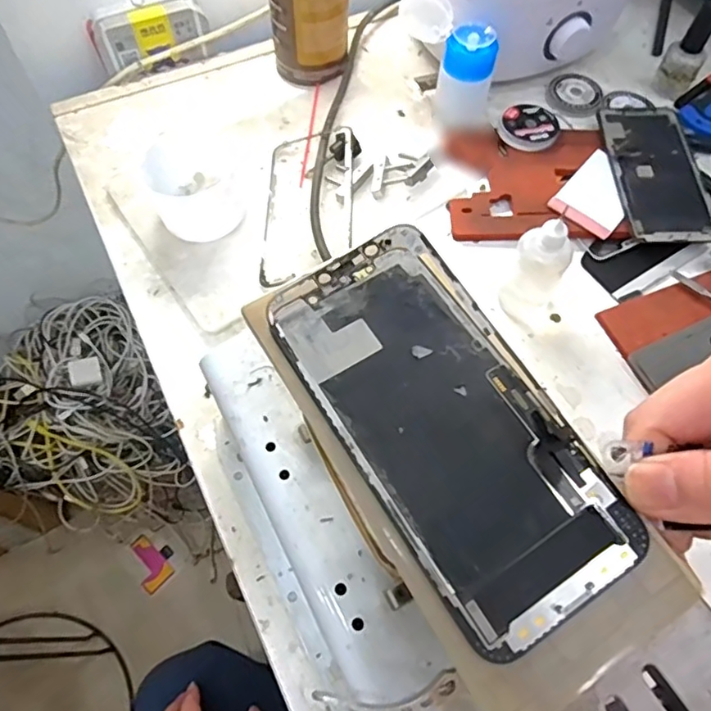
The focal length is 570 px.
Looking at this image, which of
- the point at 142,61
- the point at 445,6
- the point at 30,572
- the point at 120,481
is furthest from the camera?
the point at 30,572

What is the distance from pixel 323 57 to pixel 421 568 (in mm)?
450

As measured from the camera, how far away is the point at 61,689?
909 mm

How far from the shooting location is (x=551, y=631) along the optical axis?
178 millimetres

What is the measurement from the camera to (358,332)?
0.22 metres

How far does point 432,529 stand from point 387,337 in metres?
0.07

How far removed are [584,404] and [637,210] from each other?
0.536 ft

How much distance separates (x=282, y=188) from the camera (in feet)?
1.46

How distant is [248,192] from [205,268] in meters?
0.07

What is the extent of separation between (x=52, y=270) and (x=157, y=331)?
0.56 metres

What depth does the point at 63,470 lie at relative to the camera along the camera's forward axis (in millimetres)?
870

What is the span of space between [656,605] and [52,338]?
0.92 metres

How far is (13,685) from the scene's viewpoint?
2.968ft

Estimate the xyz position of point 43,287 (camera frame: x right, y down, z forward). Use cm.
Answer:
(-47.6, -10.3, 87.8)

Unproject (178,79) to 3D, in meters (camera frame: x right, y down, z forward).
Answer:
(-0.157, -0.246, 0.507)

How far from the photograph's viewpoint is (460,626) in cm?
17.8

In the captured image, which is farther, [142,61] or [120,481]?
[120,481]

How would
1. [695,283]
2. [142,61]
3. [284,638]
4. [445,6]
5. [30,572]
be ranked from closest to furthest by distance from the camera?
[284,638], [695,283], [445,6], [142,61], [30,572]

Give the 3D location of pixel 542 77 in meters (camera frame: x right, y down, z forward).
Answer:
(0.171, -0.254, 0.519)

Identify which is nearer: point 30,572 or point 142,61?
point 142,61

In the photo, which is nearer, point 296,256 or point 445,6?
point 296,256

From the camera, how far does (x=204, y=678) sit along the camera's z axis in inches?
19.90

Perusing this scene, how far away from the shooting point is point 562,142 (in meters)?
0.47
